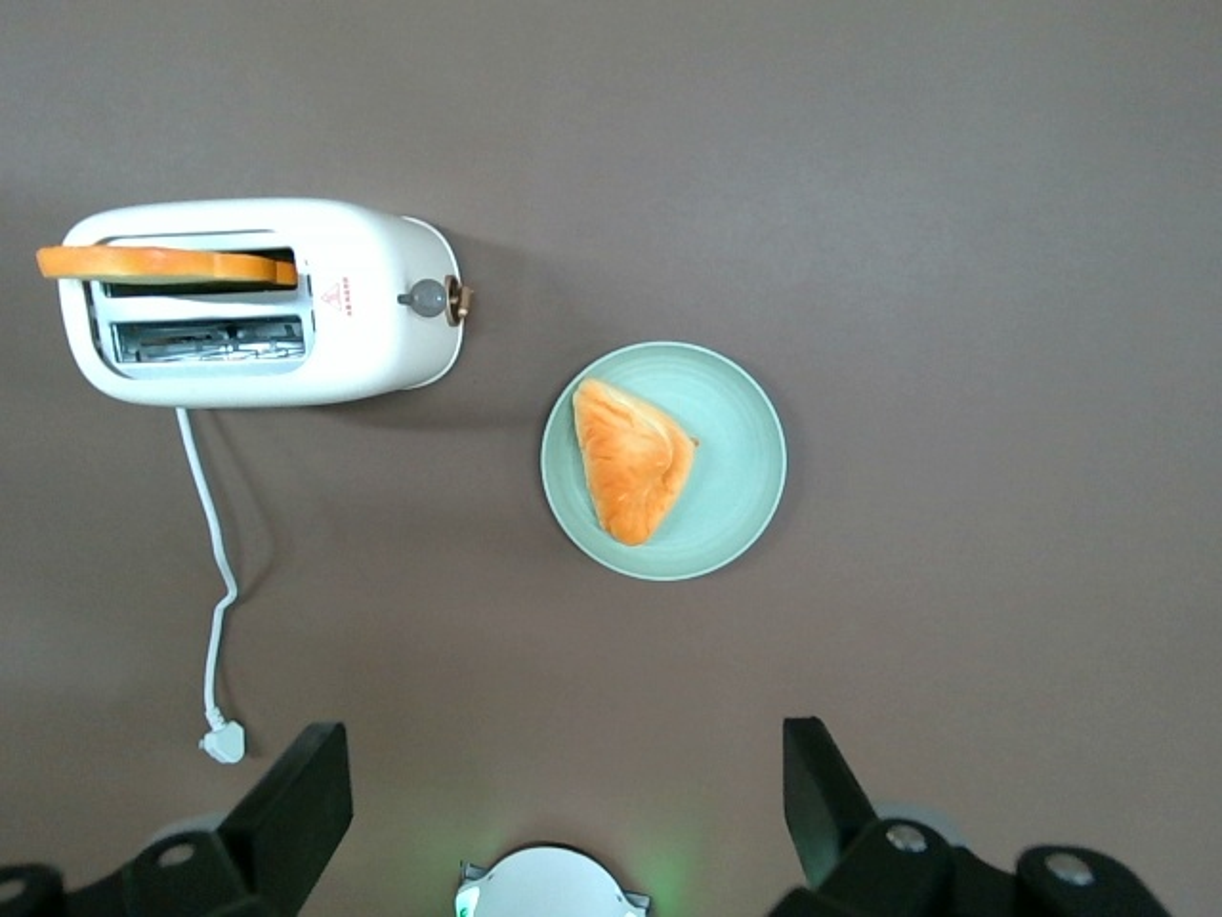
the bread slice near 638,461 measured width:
0.093 m
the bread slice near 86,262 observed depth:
0.400 m
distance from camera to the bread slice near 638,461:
0.576 m
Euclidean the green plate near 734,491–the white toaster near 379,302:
0.319 m
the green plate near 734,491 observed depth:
0.618 m
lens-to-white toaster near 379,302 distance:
0.458 m
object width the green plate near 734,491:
0.202 m
